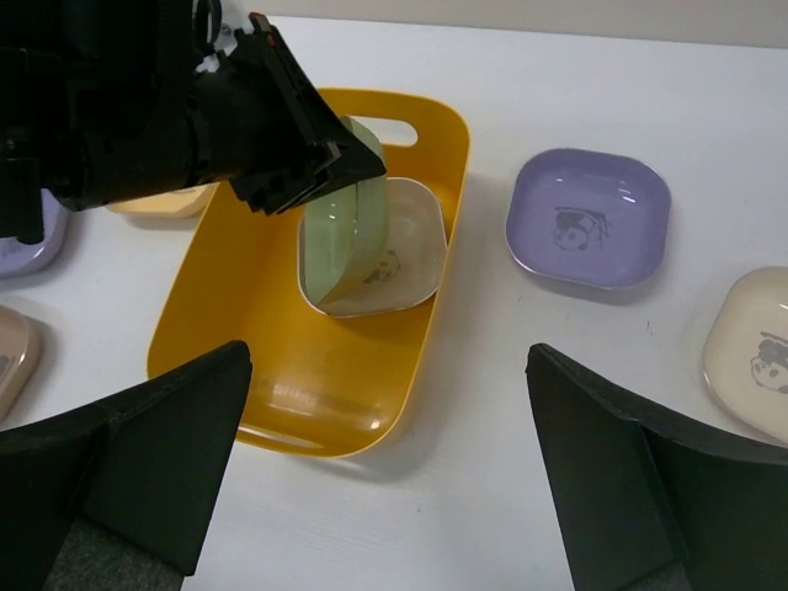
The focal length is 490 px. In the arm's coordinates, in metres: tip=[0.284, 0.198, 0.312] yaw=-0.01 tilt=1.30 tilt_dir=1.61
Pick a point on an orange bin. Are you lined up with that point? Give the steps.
Orange bin: pixel (309, 394)
Where the gripper would land if lowered straight down: (457, 454)
Error right in the image ≈ -0.135 m
Error up in the image ≈ 0.054 m
Image right, in the arm's axes = (cos(yaw), sin(yaw)) = (cos(-0.01), sin(-0.01)) = (1.000, -0.010)
Image up, in the arm's axes = (-sin(yaw), cos(yaw)) = (0.010, 1.000)
Move = error right × image right + error up × image up = -0.135 × (1.000, -0.010) + 0.054 × (0.010, 1.000) = (-0.134, 0.055) m
Target = tip + move = (0.284, 0.198) + (-0.134, 0.055) = (0.150, 0.253) m
Distance to move = √((-0.134)² + 0.055²) = 0.145 m
Lined up (within 0.02 m)? 0.145 ≥ 0.02, so no
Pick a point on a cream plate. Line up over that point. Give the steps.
Cream plate: pixel (400, 240)
Where the gripper would land if lowered straight down: (457, 454)
Error right in the image ≈ -0.048 m
Error up in the image ≈ 0.204 m
Image right, in the arm's axes = (cos(yaw), sin(yaw)) = (cos(-0.01), sin(-0.01)) = (1.000, -0.010)
Image up, in the arm's axes = (-sin(yaw), cos(yaw)) = (0.010, 1.000)
Move = error right × image right + error up × image up = -0.048 × (1.000, -0.010) + 0.204 × (0.010, 1.000) = (-0.046, 0.204) m
Target = tip + move = (0.284, 0.198) + (-0.046, 0.204) = (0.238, 0.402) m
Distance to move = √((-0.046)² + 0.204²) = 0.209 m
Lined up before moving (within 0.02 m)? 0.209 ≥ 0.02, so no
